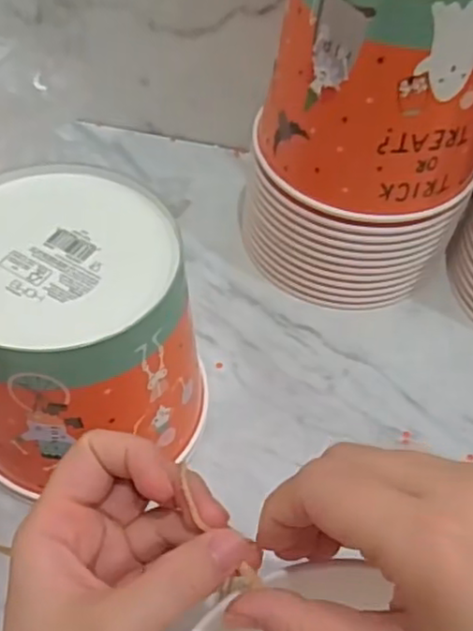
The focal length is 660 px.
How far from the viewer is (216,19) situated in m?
0.55

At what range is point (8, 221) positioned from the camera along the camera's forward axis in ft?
1.21

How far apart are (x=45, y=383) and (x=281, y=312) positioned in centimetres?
23.9

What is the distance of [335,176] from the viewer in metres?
0.45

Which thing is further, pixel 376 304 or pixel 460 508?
pixel 376 304

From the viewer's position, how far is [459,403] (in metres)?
0.48

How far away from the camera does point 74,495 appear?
24.7 cm

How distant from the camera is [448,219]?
489 mm

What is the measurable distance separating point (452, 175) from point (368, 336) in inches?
4.83

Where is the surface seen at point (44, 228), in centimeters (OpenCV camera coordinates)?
(-10.4, -4.5, 36.9)

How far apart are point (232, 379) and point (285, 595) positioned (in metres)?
0.27

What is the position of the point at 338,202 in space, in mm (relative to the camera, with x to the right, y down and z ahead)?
(68, -71, 466)

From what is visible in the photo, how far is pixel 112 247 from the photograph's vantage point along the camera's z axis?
361mm

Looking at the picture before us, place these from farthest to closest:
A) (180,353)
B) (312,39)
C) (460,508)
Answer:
(312,39)
(180,353)
(460,508)

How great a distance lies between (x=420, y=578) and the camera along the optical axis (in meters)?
0.18

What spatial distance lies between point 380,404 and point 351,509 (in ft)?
0.93

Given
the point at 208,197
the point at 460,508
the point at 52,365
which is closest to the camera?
the point at 460,508

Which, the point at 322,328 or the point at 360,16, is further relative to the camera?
the point at 322,328

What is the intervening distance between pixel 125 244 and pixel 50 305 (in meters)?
0.06

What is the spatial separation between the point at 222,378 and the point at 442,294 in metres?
0.19

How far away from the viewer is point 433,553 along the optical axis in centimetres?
18.2

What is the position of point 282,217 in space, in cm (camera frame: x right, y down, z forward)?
(3.3, -6.7, 49.9)

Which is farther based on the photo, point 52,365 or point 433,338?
point 433,338
